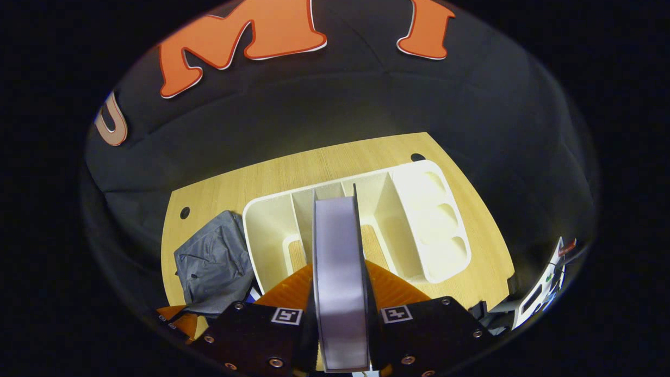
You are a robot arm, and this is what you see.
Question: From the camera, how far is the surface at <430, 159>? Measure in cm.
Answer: Approximately 52.1 cm.

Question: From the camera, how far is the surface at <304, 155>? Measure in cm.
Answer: Approximately 56.5 cm.

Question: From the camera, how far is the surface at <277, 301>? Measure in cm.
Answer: Approximately 7.9 cm.

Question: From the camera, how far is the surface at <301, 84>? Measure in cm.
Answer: Approximately 33.7 cm.

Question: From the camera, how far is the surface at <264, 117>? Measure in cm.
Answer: Approximately 39.7 cm.

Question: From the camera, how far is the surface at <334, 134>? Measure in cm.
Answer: Approximately 53.3 cm.

